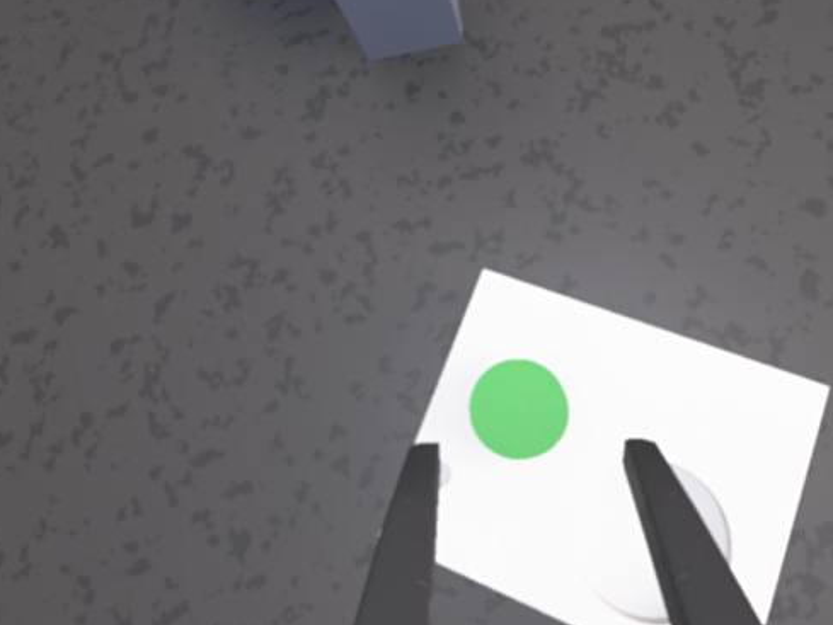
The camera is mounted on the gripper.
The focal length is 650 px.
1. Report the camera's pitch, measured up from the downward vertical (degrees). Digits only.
18
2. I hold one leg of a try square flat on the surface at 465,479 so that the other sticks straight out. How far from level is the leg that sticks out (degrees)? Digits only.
90
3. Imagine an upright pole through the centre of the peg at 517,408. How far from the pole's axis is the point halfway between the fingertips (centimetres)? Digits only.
1
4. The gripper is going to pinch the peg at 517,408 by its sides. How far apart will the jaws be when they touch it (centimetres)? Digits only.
2
